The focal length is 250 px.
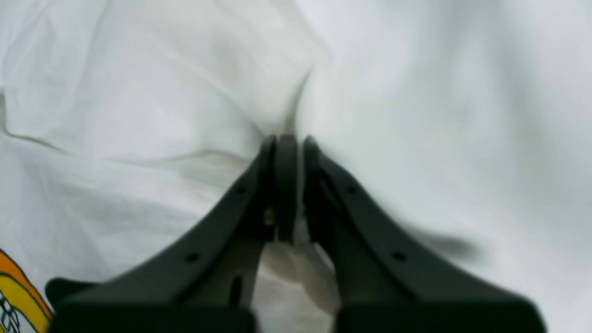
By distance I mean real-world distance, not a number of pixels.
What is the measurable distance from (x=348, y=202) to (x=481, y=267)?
85mm

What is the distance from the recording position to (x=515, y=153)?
0.11 metres

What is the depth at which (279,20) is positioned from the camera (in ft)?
0.42

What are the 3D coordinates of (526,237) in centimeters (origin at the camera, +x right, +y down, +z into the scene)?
(10.0, 3.1, 10.9)

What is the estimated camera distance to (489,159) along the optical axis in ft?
0.37

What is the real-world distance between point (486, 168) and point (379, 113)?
0.05m

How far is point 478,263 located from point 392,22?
11.8cm

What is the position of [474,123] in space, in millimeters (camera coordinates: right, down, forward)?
(80, -19, 113)

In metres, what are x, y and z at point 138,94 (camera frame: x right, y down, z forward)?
(-0.084, -0.038, 0.134)

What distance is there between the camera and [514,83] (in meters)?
0.11

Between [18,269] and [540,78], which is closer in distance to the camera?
[540,78]

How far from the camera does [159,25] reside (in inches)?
5.47

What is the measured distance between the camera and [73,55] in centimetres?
13.7

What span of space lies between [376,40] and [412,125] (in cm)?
4.4

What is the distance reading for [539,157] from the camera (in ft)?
0.35

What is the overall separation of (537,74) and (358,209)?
10.3cm

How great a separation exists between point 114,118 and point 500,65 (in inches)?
7.44

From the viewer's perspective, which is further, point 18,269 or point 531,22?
point 18,269

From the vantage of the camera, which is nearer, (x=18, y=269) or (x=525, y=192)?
(x=525, y=192)

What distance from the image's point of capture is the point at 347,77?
125 mm

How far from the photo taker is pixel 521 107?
108mm
